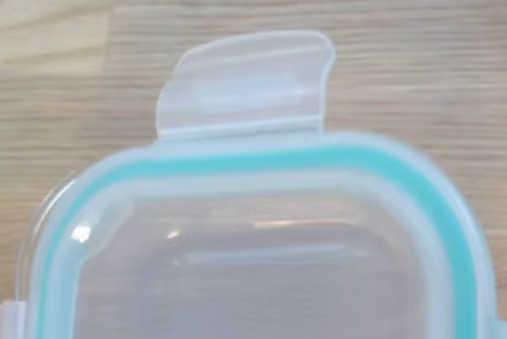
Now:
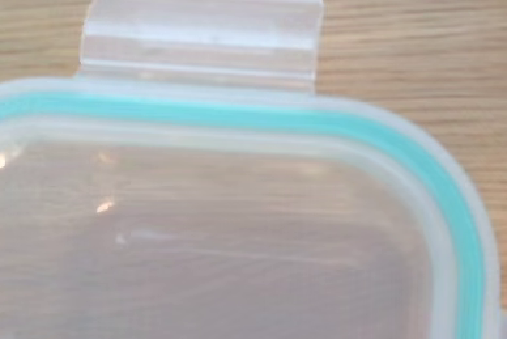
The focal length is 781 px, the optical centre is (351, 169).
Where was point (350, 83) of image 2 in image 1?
[407, 123]
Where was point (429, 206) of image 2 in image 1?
[466, 223]
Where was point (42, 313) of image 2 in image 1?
[157, 292]
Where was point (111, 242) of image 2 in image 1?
[214, 239]
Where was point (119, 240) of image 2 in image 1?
[220, 237]
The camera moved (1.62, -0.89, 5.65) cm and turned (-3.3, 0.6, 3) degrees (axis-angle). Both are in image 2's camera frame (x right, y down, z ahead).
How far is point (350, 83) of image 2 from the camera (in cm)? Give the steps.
Match in image 1: (407, 123)
Lens distortion: small
Without the rotation = (407, 123) rotated by (3.3, -0.6, -3) degrees = (395, 75)
Parallax in x = 395 - 350 = 45 px
Pixels from centre = 395 - 351 = 44 px
Depth = (focal length × move right - pixels from centre × move ahead) / parallax = (781 × 1.62 - 44 × 5.65) / 45 = (1265.22 - 248.6) / 45 = 1016.62 / 45 = 22.6 cm
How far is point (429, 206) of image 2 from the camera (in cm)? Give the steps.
Match in image 1: (466, 223)
Lens distortion: small
Without the rotation = (466, 223) rotated by (3.3, -0.6, -3) degrees = (459, 172)
Parallax in y = 172 - 206 = -34 px
Pixels from centre = 172 - 169 = 3 px
Depth = (focal length × move down - pixels from centre × move ahead) / parallax = (781 × (-0.89) - 3 × 5.65) / (-34) = (-695.09 - 16.95) / (-34) = -712.04 / (-34) = 20.9 cm
